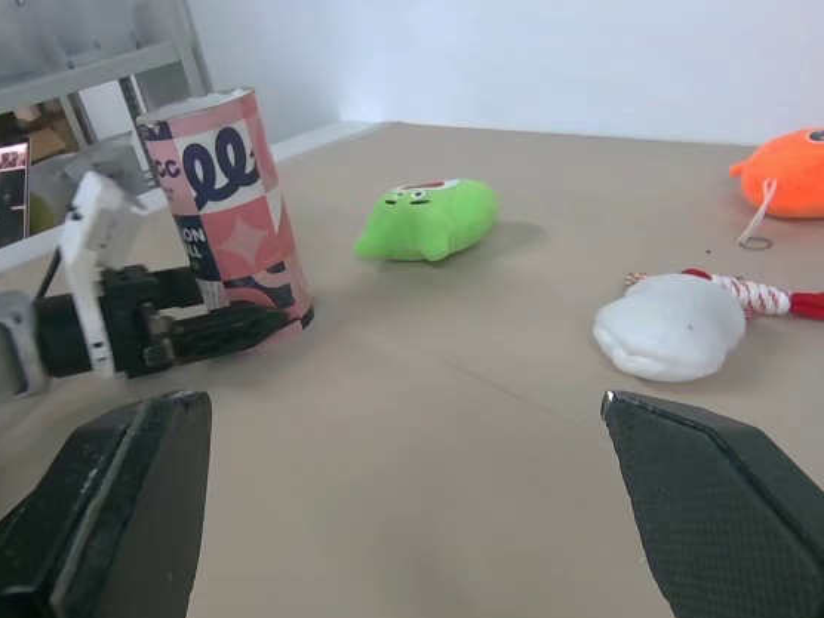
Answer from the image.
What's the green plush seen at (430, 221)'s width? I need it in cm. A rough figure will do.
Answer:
around 6 cm
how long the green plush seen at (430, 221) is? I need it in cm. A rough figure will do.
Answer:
around 10 cm
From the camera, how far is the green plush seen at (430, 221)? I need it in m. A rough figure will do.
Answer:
around 0.43 m
